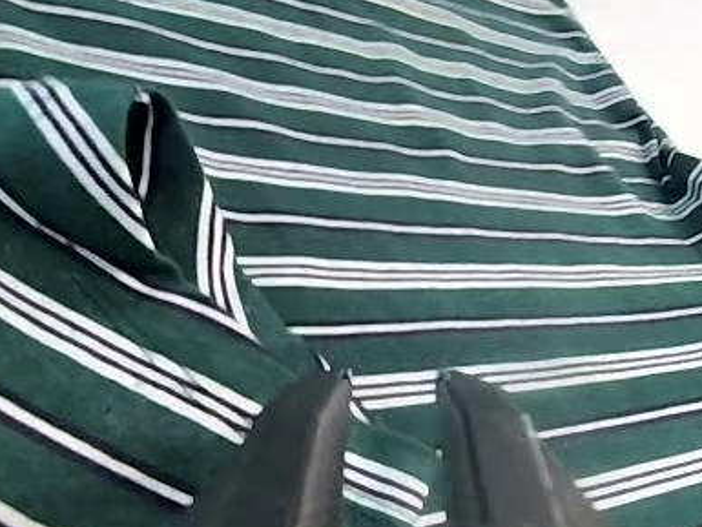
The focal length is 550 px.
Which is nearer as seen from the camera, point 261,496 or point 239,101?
point 261,496

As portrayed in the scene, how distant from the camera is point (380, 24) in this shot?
10.15 inches

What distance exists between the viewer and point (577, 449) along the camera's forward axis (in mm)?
155

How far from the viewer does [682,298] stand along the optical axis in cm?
21.9

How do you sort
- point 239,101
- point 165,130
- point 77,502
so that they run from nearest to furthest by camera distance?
1. point 77,502
2. point 165,130
3. point 239,101

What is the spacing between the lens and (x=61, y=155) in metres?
0.122

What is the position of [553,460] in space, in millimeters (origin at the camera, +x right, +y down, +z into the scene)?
(26, 25, 68)

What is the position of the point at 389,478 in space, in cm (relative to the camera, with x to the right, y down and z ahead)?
(0.9, 5.1, 12.6)

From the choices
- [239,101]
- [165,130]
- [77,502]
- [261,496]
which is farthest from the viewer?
[239,101]

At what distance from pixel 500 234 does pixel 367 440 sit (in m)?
0.103

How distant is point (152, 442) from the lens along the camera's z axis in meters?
0.114

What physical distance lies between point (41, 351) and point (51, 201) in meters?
0.033

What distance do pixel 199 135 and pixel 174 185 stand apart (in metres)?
0.039

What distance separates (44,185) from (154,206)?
0.073 feet

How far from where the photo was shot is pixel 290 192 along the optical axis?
174 millimetres

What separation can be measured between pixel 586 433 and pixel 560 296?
0.052 m

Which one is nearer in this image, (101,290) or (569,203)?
(101,290)

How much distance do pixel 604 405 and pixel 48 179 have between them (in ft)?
0.538

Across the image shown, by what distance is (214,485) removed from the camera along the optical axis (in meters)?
0.064

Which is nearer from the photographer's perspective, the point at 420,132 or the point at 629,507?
the point at 629,507

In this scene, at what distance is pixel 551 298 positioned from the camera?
0.190 m

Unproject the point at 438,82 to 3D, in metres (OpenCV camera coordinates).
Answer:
(0.038, -0.077, 0.247)

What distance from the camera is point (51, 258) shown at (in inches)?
4.94
